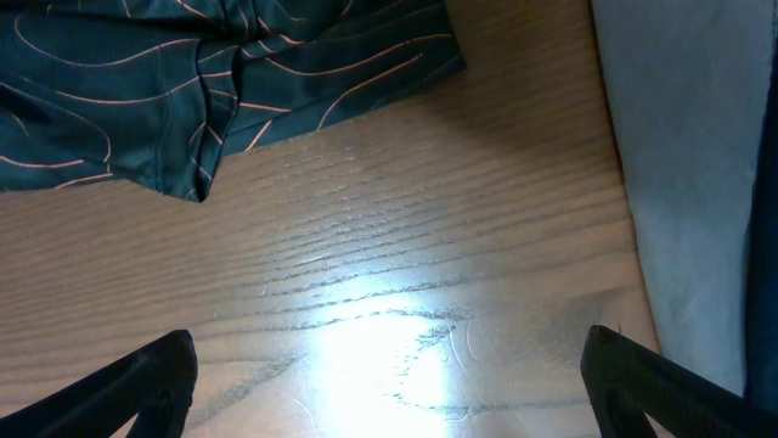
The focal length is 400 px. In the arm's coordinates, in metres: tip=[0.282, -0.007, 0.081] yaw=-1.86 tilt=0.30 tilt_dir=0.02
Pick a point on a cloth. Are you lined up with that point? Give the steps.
Cloth: pixel (152, 85)
Spot straight below the gripper: (405, 262)
Gap right in the picture ≈ -0.119 m
Gap up in the picture ≈ 0.082 m
Picture right, in the arm's axes = (cos(yaw), sin(yaw)) = (cos(-1.86), sin(-1.86)) = (-0.285, -0.958)
Picture up, in the arm's axes = (-sin(yaw), cos(yaw)) = (0.958, -0.285)
Move = gap right · picture right + gap up · picture up = -0.119 · (-0.285, -0.958) + 0.082 · (0.958, -0.285) = (0.112, 0.091) m
Goal = tip + move = (0.282, -0.007) + (0.112, 0.091) = (0.394, 0.084) m
Distance to move = √(0.112² + 0.091²) = 0.144 m
Lined up (within 0.02 m)? 0.144 ≥ 0.02, so no
